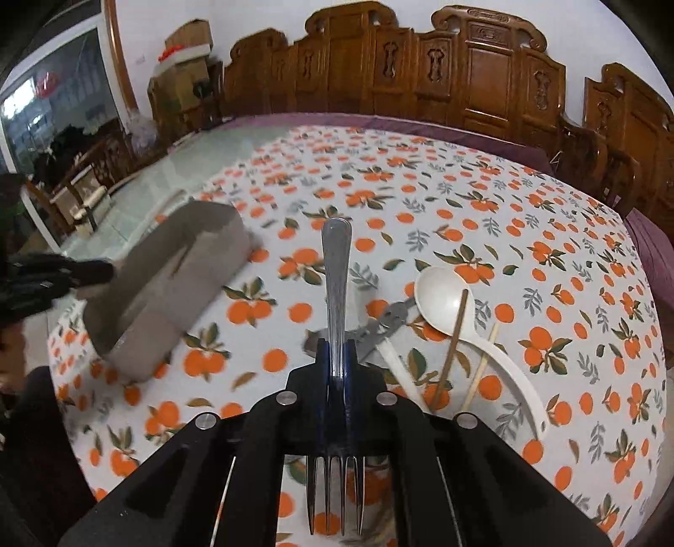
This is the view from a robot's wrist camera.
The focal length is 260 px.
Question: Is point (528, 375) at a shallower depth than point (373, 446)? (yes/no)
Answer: no

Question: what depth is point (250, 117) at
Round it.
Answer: 1.41 meters

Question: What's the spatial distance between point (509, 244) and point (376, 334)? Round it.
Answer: 0.20 meters

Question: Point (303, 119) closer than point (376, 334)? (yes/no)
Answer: no

